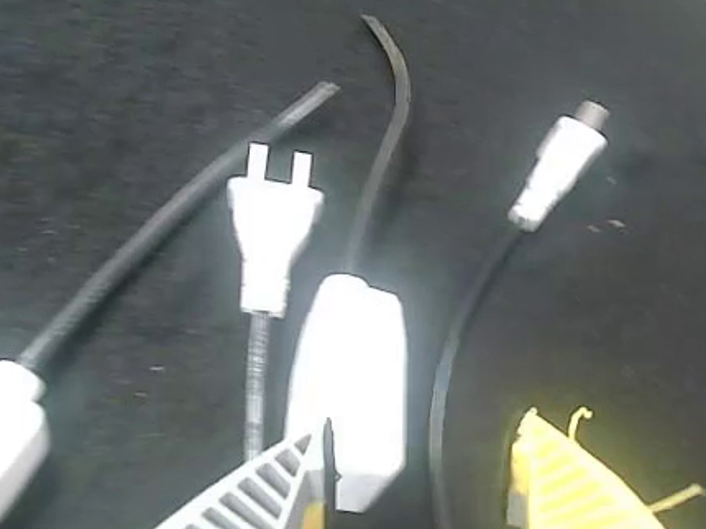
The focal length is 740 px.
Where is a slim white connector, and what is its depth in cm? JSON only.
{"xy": [560, 168], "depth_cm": 25.8}
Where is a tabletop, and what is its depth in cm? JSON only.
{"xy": [94, 17], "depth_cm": 23.8}
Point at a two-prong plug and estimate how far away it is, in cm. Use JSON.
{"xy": [273, 230], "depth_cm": 20.7}
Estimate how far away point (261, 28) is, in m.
0.258
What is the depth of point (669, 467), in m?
0.219
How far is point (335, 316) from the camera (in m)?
0.183
